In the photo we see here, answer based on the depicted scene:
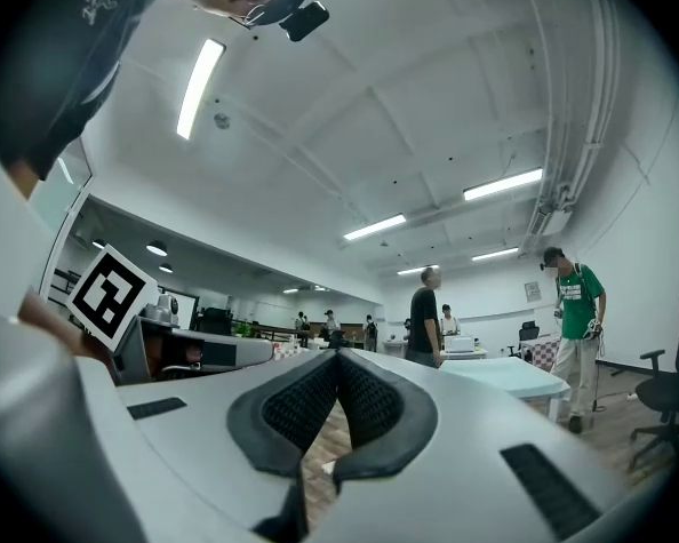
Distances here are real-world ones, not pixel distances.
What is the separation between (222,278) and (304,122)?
5380 millimetres

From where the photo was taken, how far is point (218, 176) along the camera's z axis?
2.69m

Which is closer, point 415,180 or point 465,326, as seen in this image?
point 415,180

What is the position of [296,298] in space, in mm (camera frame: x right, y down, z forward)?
(-1693, 1093, 6686)

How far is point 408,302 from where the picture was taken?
602.6cm

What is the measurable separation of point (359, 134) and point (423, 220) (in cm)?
234.4

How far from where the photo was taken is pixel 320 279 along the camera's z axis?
173.37 inches

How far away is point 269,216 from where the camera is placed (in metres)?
3.49

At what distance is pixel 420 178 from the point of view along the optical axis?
2.83 metres

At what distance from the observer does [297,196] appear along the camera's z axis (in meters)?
3.43

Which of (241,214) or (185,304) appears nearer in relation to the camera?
(185,304)

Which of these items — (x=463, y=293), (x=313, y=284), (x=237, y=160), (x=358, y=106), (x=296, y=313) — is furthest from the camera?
(x=296, y=313)

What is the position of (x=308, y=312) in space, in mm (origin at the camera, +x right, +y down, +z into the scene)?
(-1224, 1613, 6601)

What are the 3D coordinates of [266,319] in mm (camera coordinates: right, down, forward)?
(-2641, 1769, 5937)

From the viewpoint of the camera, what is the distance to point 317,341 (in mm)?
4066

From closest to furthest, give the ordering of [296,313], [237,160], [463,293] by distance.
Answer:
1. [237,160]
2. [463,293]
3. [296,313]

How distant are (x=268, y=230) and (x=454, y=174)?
384.4cm

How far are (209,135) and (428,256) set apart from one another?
238.87 inches

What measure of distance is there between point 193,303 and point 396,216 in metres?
3.05

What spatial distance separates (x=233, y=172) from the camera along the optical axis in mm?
2775

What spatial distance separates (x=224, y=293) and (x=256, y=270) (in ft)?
4.74

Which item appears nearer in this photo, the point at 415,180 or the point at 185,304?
the point at 185,304

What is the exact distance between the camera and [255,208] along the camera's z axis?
325.4 centimetres
